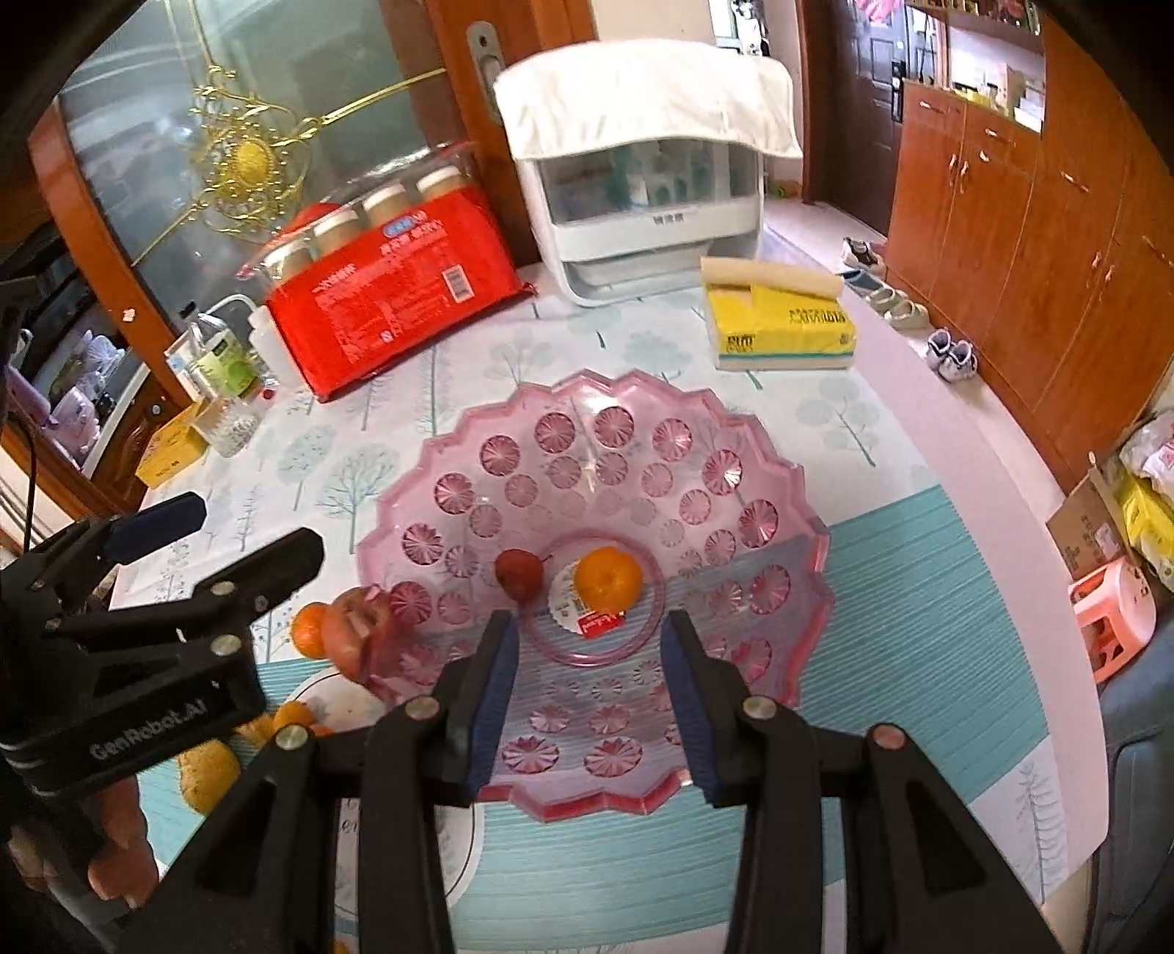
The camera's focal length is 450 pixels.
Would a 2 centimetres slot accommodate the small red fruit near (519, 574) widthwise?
No.
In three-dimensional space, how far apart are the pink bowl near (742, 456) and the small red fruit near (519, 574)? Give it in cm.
15.9 centimetres.
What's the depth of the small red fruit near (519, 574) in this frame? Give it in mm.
281 millimetres.
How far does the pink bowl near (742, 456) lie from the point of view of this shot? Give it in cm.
26.8 centimetres.
